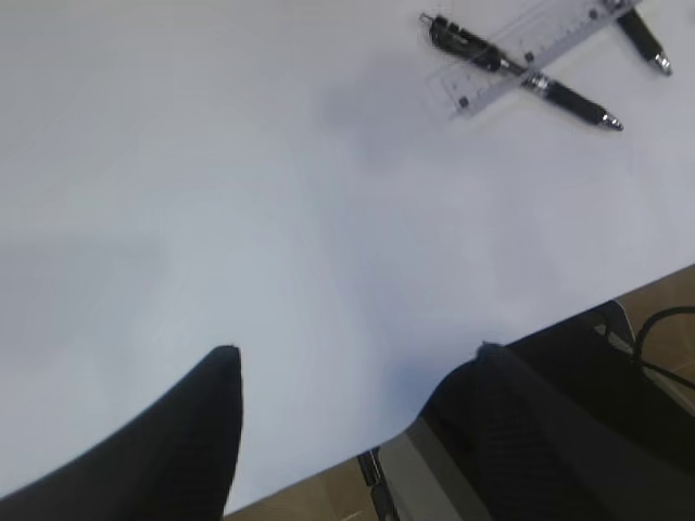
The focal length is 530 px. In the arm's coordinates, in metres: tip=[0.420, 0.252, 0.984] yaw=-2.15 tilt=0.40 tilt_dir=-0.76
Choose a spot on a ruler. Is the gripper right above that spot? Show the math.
Ruler: pixel (532, 43)
Going straight down, the gripper lands at: (326, 302)
Error right in the image ≈ 0.130 m
Error up in the image ≈ 0.168 m
Image right, in the arm's axes = (cos(yaw), sin(yaw)) = (cos(-2.15), sin(-2.15)) = (-0.547, -0.837)
Image up, in the arm's axes = (-sin(yaw), cos(yaw)) = (0.837, -0.547)
Move = error right · image right + error up · image up = 0.130 · (-0.547, -0.837) + 0.168 · (0.837, -0.547) = (0.070, -0.201) m
New position = tip + move = (0.420, 0.252) + (0.070, -0.201) = (0.490, 0.051) m
Length of the move = √(0.070² + (-0.201)²) = 0.213 m
Lined up (within 0.02 m)? 0.213 ≥ 0.02, so no
